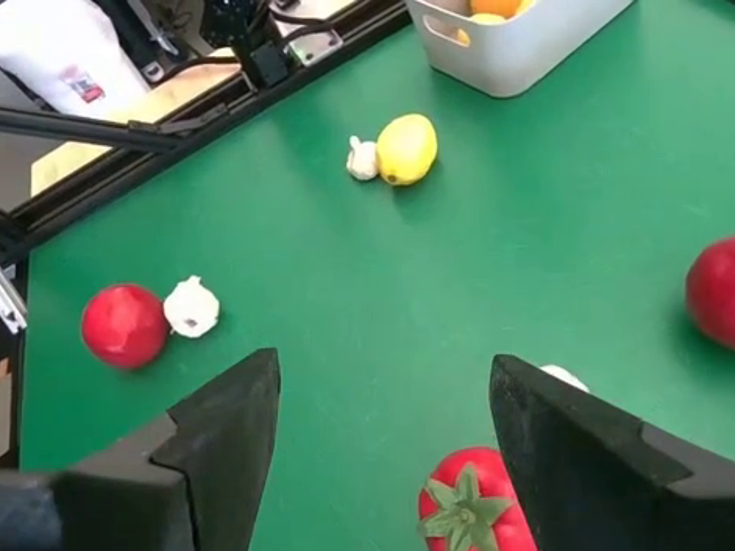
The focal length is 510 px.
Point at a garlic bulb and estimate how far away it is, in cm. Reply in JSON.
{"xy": [189, 303], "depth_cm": 41.1}
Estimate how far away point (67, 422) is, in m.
0.436
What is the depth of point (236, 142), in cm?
56.2
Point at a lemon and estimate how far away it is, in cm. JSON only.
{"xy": [408, 139], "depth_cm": 41.4}
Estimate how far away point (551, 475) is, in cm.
8.1
